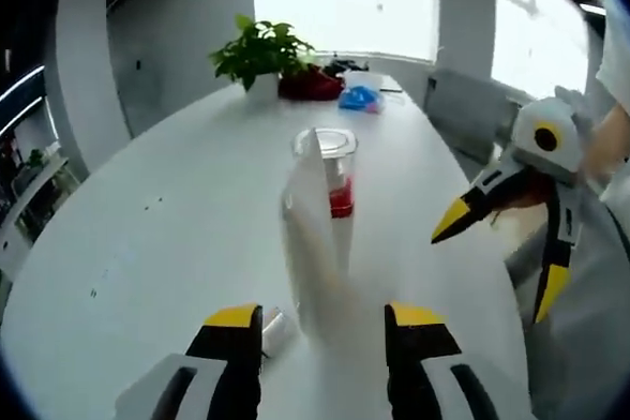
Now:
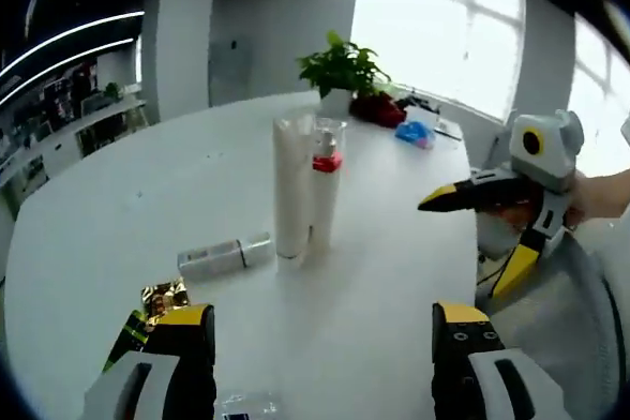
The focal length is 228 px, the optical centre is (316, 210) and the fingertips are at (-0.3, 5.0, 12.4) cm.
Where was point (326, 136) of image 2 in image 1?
[332, 163]
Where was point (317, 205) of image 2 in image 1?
[338, 248]
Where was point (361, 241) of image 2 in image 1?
[380, 266]
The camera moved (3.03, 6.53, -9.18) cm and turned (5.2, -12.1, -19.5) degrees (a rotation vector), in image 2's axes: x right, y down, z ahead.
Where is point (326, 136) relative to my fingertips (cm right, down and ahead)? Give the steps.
Match in image 1: (332, 163)
Lens distortion: small
With the camera's turn undone = (332, 163) rotated by (-5.2, 12.1, 19.5) degrees = (392, 199)
Disparity in x = 392 - 326 = 66 px
Pixels from centre = 392 - 316 = 76 px
Depth = (focal length × move right - pixels from centre × move ahead) / disparity = (228 × 3.03 - 76 × (-9.18)) / 66 = (690.84 - (-697.68)) / 66 = 1388.52 / 66 = 21.0 cm
Right of the camera ≈ 0.9 cm
Down from the camera ≈ -7.1 cm
From the fingertips = (right, down, depth) - fingertips = (0.9, -7.1, 21.0) - (-0.3, 5.0, 12.4) = (1.2, -12.1, 8.6) cm
Is that point where the fingertips would close? no
